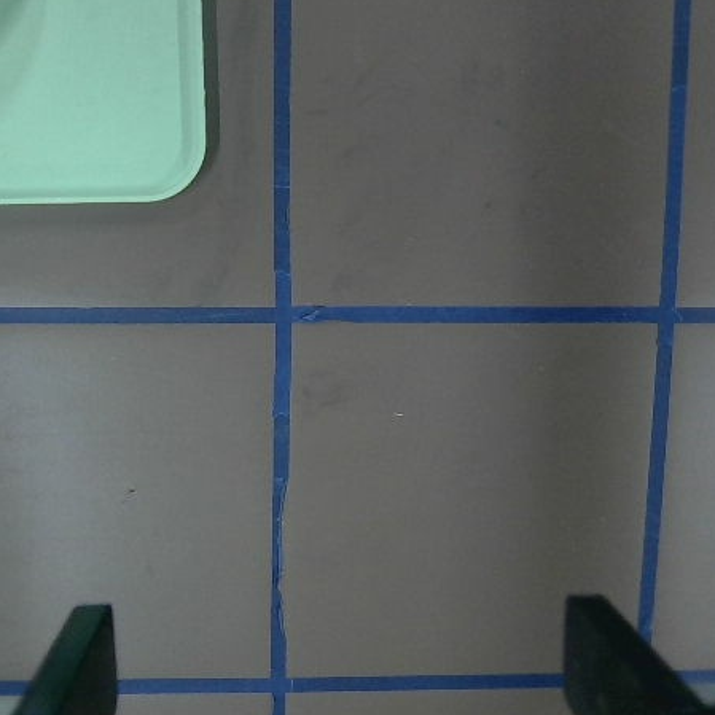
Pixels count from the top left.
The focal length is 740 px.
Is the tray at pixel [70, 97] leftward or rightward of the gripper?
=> Left.
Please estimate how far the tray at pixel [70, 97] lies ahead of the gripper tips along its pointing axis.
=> About 28.5 cm.
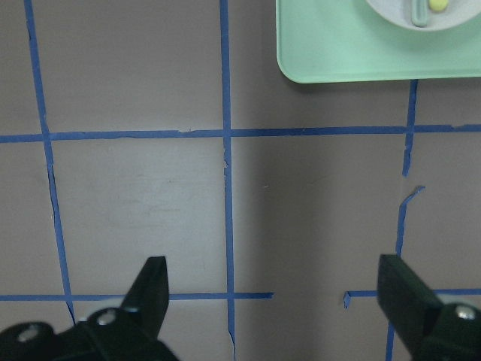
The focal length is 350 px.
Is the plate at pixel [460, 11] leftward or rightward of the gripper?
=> Right.
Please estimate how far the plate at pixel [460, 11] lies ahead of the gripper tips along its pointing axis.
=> About 31.4 cm.
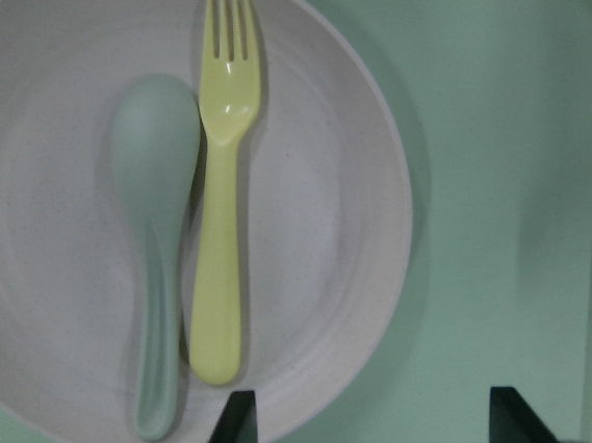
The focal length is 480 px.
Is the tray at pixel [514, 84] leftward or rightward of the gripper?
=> Right.
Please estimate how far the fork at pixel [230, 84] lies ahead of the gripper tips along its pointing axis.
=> About 4.9 cm.
